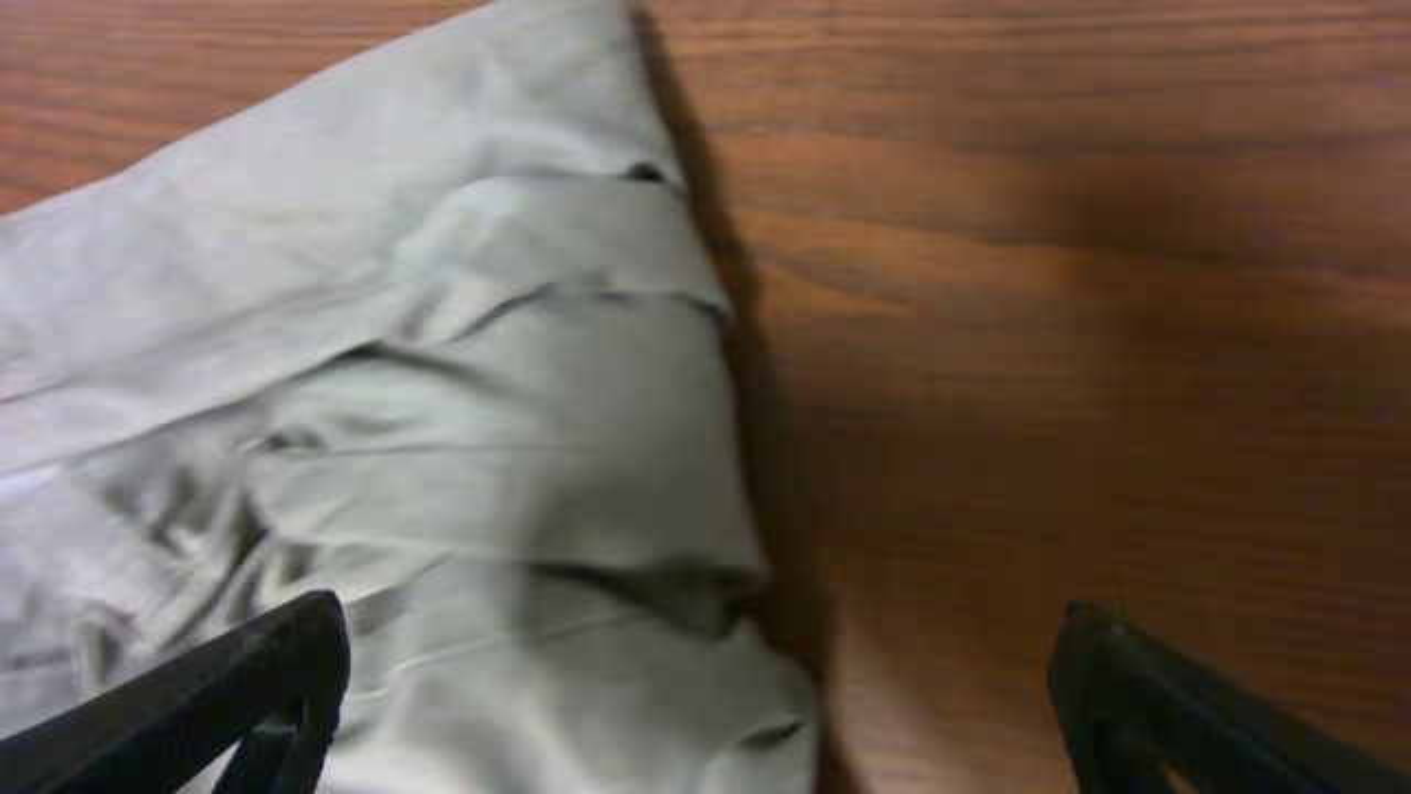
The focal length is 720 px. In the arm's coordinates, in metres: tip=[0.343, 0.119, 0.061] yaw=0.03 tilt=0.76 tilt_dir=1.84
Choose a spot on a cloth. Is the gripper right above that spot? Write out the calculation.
Cloth: pixel (364, 378)
Where the gripper would land: (768, 641)
Offset right in the picture ~ -0.109 m
Offset up in the picture ~ 0.066 m
Picture right, in the arm's axes = (cos(yaw), sin(yaw)) = (cos(0.03), sin(0.03)) = (1.000, 0.030)
Picture up, in the arm's axes = (-sin(yaw), cos(yaw)) = (-0.030, 1.000)
Move = offset right * picture right + offset up * picture up = -0.109 * (1.000, 0.030) + 0.066 * (-0.030, 1.000) = (-0.111, 0.063) m
New position = tip + move = (0.343, 0.119) + (-0.111, 0.063) = (0.232, 0.182) m
Length of the move = sqrt((-0.111)**2 + 0.063**2) = 0.128 m
Lined up (within 0.02 m)? 0.128 >= 0.02, so no
